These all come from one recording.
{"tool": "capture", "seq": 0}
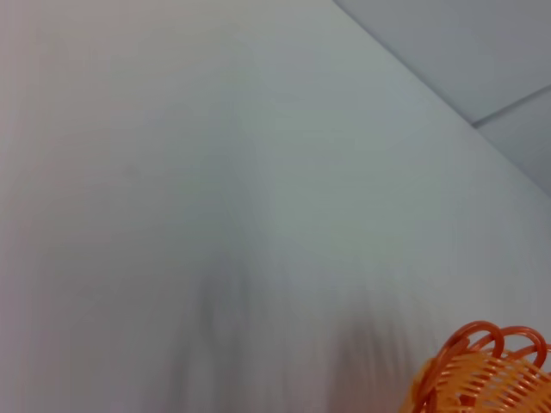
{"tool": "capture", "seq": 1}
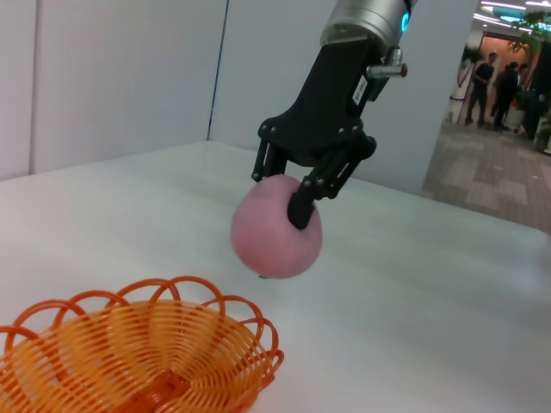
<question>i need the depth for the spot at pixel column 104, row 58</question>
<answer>61.7 cm</answer>
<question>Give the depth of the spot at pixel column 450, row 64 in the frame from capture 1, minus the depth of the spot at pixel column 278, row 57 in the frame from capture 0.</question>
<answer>44.6 cm</answer>
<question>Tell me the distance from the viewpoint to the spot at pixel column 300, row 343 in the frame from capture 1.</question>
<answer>35.6 cm</answer>
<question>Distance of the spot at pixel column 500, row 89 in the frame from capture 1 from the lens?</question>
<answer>344.6 cm</answer>
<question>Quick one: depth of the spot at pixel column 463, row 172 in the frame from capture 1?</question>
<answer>285.0 cm</answer>
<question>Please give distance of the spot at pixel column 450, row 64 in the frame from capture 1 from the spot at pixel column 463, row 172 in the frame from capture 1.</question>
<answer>225.8 cm</answer>
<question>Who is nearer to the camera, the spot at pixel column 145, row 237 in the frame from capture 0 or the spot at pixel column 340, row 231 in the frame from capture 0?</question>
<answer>The spot at pixel column 145, row 237 in the frame from capture 0</answer>
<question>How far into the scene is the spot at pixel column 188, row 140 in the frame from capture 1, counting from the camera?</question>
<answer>83.0 cm</answer>
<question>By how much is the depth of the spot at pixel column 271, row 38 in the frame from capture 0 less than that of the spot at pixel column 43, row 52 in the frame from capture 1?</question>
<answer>24.5 cm</answer>
